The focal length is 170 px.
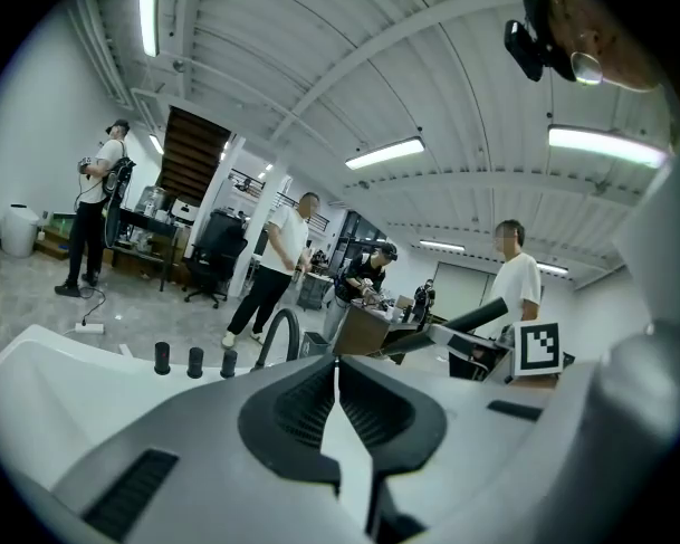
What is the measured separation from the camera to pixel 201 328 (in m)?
1.399

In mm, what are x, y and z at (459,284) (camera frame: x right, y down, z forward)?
(3508, 360, 4402)

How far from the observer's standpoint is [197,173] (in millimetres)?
2755

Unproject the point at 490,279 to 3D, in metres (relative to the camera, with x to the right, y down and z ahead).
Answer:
(4.271, 0.221, 3.906)

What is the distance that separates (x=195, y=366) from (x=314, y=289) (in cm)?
322.0

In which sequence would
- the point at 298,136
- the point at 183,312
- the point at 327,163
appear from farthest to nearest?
the point at 327,163 > the point at 298,136 > the point at 183,312

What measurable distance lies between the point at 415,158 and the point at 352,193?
1.947m

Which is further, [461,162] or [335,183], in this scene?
[335,183]

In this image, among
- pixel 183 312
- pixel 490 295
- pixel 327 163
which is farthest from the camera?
pixel 490 295

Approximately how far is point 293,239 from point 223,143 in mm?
2968

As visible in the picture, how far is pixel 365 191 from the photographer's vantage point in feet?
11.730

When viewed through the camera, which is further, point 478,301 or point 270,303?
point 478,301

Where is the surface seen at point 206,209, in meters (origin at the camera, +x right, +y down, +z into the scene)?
(-2.270, -1.072, 2.311)

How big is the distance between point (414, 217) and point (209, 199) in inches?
172.51

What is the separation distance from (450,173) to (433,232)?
2.169 meters

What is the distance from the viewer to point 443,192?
2.557 meters

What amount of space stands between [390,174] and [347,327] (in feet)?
8.709

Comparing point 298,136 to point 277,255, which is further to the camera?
point 298,136

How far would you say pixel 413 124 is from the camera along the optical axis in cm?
153.8

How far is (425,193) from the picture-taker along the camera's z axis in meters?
2.812

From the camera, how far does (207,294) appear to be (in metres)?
2.193

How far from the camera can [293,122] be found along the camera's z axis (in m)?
2.049

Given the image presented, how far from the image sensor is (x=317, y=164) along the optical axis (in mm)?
3125
